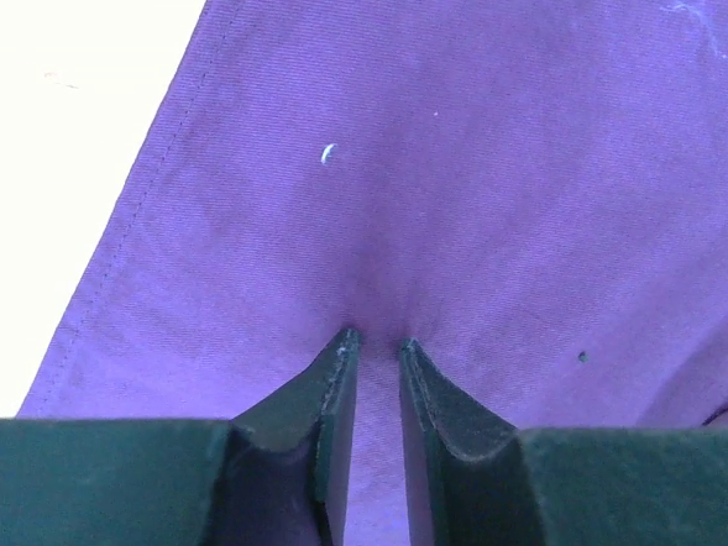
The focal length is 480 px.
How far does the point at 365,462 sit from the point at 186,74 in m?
0.129

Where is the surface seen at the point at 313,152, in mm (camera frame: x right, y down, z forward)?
(-14, -32, 131)

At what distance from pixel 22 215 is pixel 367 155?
0.319 ft

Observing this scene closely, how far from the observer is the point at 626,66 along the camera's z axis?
0.414 feet

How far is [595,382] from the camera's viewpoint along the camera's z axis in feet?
0.507

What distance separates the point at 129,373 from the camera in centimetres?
15.0

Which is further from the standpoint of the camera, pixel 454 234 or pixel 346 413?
pixel 454 234

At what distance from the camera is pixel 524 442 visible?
3.3 centimetres

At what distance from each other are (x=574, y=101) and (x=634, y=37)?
21mm

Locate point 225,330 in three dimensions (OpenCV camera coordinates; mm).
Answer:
(-42, 17, 146)

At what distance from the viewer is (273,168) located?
0.133 metres

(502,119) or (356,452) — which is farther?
(356,452)

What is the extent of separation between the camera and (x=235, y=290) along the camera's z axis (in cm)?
14.3

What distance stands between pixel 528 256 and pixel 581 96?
0.045 meters

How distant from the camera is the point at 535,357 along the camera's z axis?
151mm

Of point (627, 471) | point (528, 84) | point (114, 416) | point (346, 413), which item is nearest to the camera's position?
point (627, 471)

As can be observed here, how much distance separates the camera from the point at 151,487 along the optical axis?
0.032 metres

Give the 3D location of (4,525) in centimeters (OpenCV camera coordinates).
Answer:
(-2.3, 1.6, 3.1)

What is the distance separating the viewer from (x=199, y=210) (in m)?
0.135

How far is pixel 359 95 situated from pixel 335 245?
0.041 m

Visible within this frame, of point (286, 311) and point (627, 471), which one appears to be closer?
point (627, 471)

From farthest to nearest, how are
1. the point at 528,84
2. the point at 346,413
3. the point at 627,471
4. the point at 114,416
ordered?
the point at 114,416 > the point at 528,84 > the point at 346,413 > the point at 627,471
